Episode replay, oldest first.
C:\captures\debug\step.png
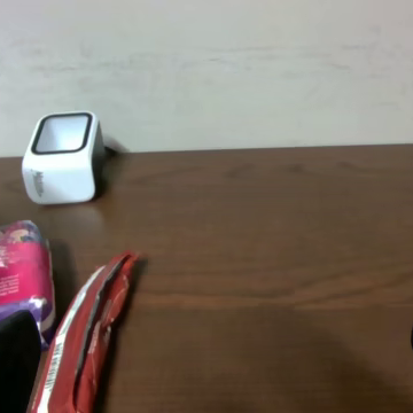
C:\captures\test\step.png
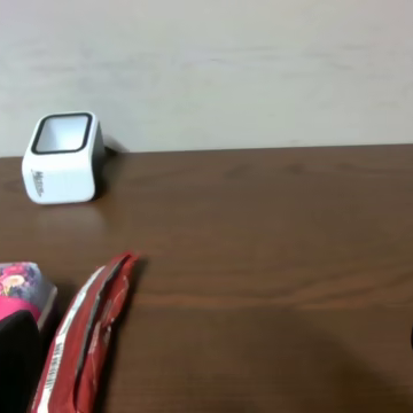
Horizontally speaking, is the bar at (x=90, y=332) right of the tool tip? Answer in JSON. {"result": false}
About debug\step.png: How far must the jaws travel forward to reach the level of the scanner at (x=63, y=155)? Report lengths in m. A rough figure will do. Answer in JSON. {"result_m": 0.37}
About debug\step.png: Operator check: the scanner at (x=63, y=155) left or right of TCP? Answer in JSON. {"result": "left"}
